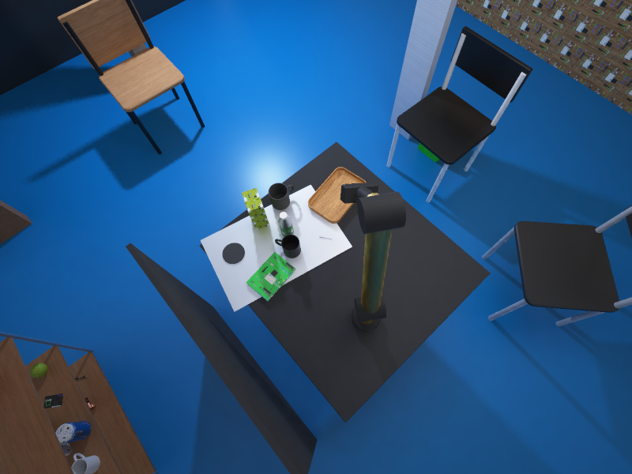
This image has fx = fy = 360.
the box at pixel (255, 208) depth value	1.42 m
camera range to the bottle at pixel (285, 224)	1.45 m
range to the point at (341, 142)	2.63 m
camera range to the book at pixel (271, 276)	1.47 m
sensor-to-mug at pixel (290, 245) distance	1.54 m
